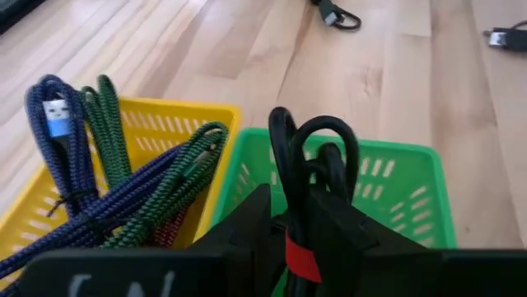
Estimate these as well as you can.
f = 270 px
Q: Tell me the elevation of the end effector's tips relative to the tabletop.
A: The tips are 8.1cm up.
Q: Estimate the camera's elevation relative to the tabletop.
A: The camera is at 18.4cm.
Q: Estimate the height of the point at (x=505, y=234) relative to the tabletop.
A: Its height is 0.0cm.
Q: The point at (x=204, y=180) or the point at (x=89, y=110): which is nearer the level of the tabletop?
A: The point at (x=204, y=180) is lower.
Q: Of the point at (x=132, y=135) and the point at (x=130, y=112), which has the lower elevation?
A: It's the point at (x=132, y=135).
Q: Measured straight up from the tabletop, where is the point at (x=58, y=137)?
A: It's 7.1cm up.
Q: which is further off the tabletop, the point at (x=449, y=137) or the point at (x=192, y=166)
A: It's the point at (x=192, y=166).
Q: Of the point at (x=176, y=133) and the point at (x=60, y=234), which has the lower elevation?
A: It's the point at (x=176, y=133).
